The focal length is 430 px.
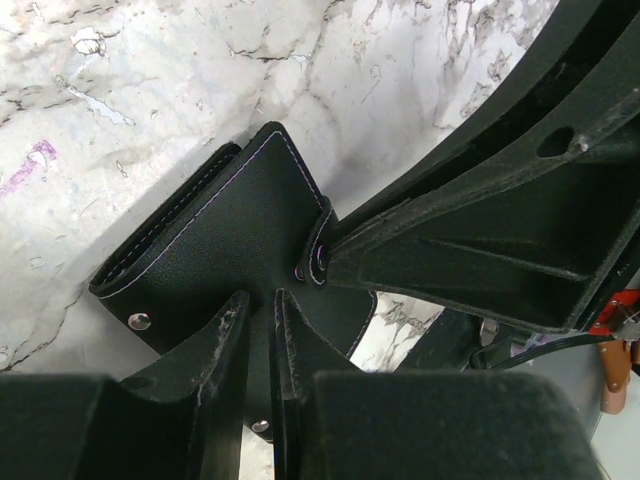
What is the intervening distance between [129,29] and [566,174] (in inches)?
5.17

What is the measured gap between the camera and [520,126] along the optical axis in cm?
13.7

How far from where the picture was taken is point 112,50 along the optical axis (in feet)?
0.391

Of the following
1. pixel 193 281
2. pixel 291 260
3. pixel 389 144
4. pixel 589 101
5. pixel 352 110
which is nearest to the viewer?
pixel 589 101

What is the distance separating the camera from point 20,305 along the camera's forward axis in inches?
4.40

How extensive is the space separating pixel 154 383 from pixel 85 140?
8.1cm

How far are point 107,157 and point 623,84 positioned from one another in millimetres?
133

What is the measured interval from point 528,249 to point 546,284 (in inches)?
0.67

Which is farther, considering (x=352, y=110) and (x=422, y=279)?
(x=352, y=110)

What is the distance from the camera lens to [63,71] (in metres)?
0.110

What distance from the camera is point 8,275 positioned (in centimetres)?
10.8

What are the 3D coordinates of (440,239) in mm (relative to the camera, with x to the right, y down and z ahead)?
(38, 0, 142)

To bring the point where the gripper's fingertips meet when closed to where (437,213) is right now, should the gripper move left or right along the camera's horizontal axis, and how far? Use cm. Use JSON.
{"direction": "right", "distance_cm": 5.5}

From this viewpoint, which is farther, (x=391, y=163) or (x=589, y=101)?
(x=391, y=163)

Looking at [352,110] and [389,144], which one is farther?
[389,144]

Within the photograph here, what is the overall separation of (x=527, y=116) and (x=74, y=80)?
0.132m

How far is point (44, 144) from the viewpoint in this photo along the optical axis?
4.33 inches

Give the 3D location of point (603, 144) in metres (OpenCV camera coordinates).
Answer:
(0.069, -0.023, 0.111)

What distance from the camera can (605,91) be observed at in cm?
10.9

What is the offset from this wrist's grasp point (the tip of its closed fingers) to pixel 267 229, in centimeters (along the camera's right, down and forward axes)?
(0.2, -2.4, 0.3)

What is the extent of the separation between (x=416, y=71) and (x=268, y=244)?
0.135 metres

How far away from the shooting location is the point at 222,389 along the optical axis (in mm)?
80

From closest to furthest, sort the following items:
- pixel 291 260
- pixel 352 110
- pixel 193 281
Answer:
pixel 193 281 < pixel 291 260 < pixel 352 110

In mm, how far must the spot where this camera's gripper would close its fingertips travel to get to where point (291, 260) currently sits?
21

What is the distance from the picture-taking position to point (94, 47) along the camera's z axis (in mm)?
115

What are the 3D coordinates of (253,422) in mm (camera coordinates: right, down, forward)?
(-26, 70, 164)

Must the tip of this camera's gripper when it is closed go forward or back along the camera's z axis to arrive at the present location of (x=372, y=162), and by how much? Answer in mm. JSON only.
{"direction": "forward", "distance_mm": 67}
